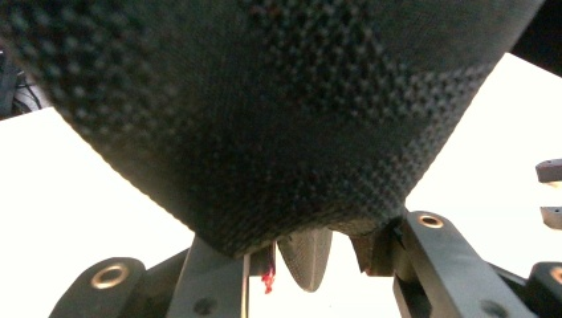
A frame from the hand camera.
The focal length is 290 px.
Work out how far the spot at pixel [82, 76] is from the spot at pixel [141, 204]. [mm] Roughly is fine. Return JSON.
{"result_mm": 299}
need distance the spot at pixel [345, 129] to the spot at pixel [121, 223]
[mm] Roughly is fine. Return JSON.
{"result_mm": 291}
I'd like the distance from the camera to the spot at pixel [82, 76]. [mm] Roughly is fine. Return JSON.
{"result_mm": 38}
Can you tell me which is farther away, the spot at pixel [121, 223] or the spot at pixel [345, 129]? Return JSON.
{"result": "spot at pixel [121, 223]"}
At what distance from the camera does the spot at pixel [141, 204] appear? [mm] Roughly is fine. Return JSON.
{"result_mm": 305}
